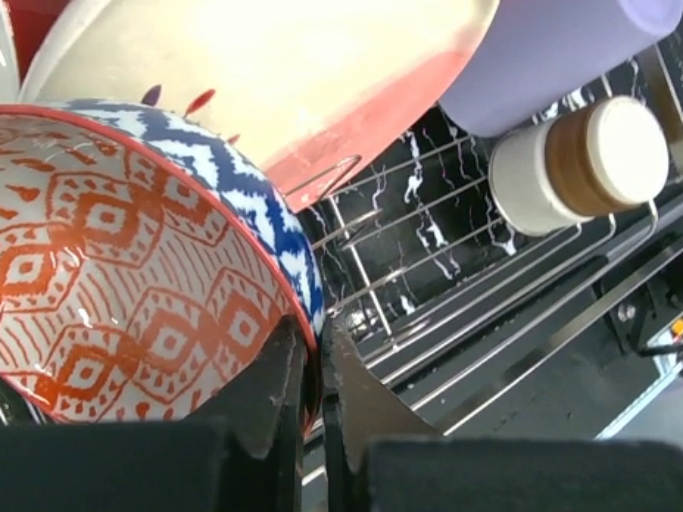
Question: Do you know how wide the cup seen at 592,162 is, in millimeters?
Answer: ~64 mm

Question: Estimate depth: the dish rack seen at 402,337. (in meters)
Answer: ~0.379 m

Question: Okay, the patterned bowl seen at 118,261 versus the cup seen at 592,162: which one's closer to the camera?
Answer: The patterned bowl

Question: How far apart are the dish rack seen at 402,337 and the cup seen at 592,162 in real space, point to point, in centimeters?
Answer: ~15.7 cm

